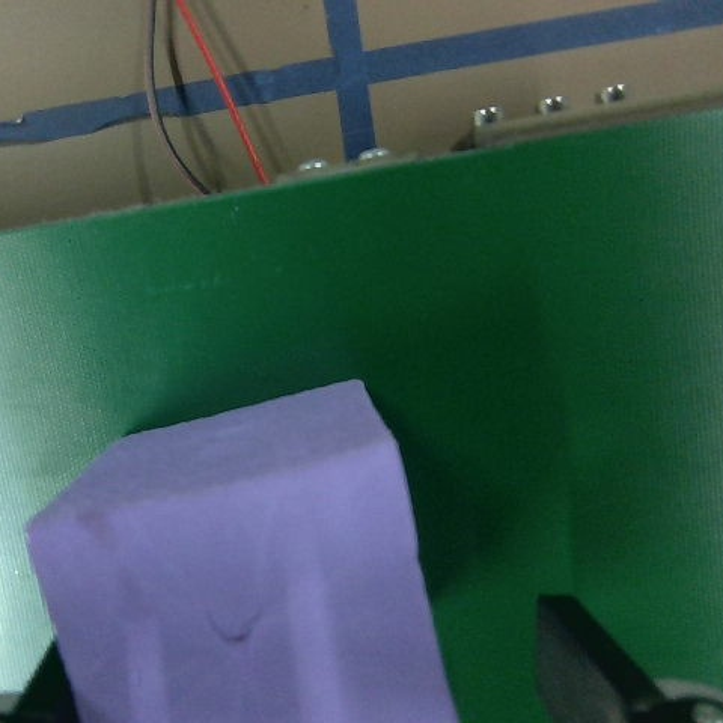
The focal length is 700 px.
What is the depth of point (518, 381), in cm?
15.9
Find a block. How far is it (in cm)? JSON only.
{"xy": [250, 573], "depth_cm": 11.5}
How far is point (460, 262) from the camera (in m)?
0.156
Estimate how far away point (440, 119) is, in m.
0.220
